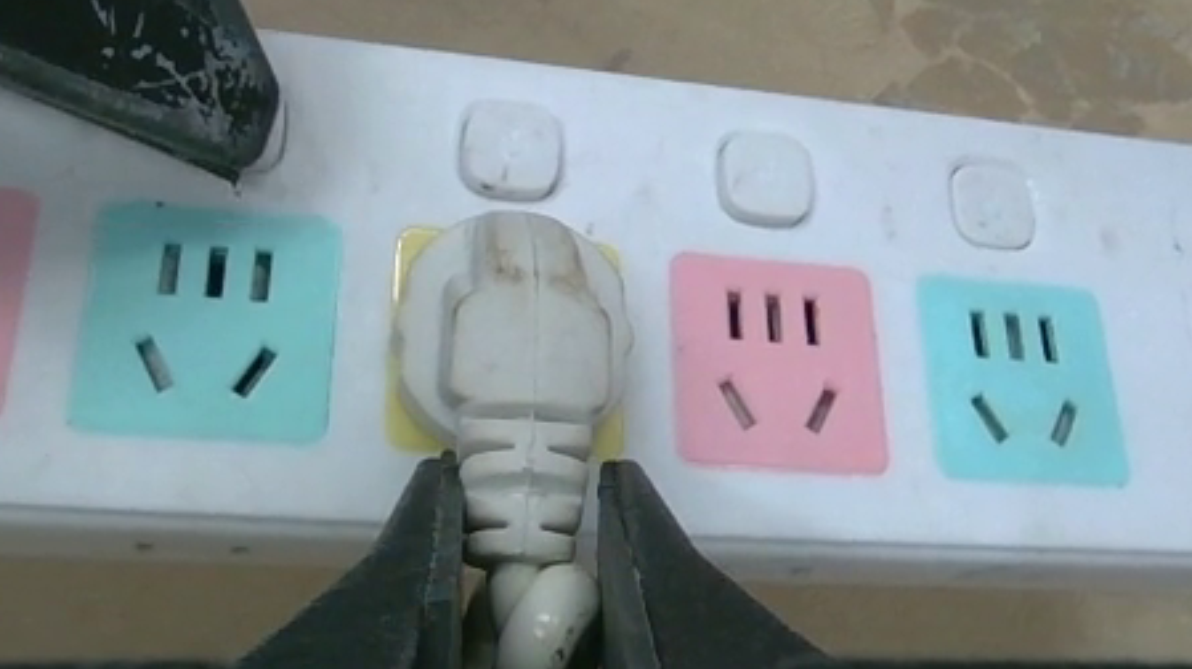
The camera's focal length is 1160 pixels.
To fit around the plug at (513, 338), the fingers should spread 29 millimetres.
